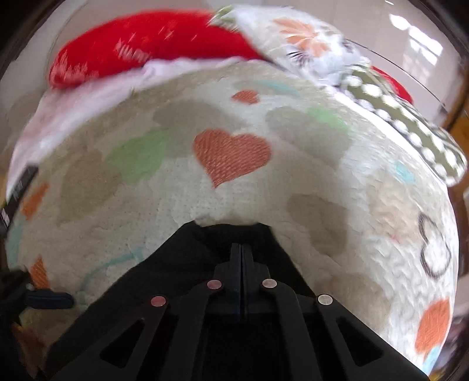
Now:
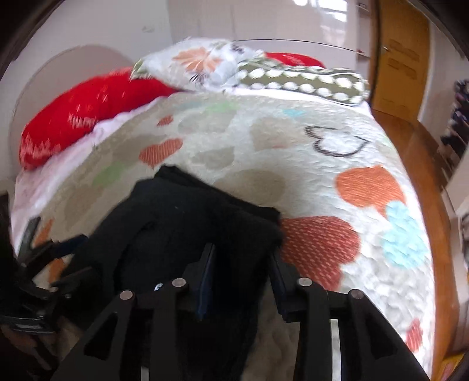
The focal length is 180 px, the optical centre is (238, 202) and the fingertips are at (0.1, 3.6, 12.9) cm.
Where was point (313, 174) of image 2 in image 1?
[410, 304]
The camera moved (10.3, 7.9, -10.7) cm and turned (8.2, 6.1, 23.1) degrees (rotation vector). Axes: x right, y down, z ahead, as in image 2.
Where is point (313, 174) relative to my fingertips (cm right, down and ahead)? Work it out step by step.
Same point in image 1: (410, 304)
Lens distortion: too large to triangulate
Estimated depth: about 21.5 cm
Right of the camera: about 9.5 cm
Down from the camera: about -3.6 cm
From the fingertips = (right, down, depth) - fingertips = (9.5, -3.6, 21.5) - (0.1, 3.6, 12.9) = (9.4, -7.2, 8.6) cm
Between the fingers? no
